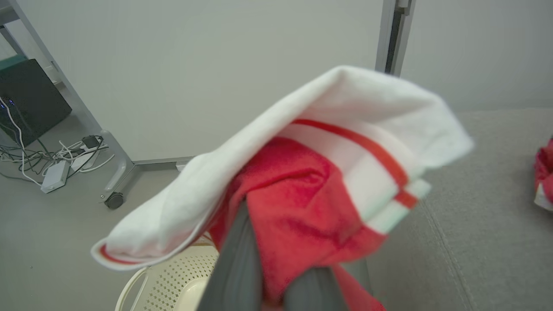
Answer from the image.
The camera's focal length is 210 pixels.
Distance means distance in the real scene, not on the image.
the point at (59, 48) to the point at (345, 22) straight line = 855 mm.
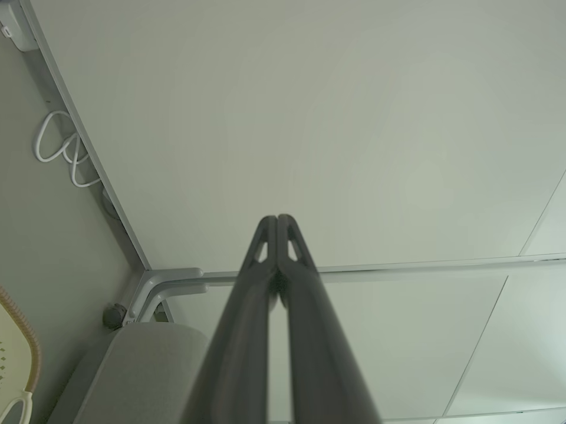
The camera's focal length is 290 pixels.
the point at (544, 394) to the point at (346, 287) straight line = 1418 mm.
